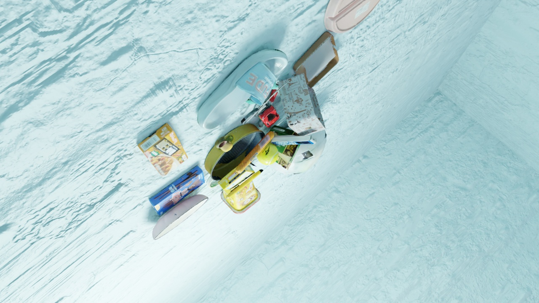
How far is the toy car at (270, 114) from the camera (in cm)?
106.4
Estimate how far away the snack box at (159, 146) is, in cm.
83.9
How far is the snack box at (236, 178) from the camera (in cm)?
116.2
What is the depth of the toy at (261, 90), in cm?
95.4
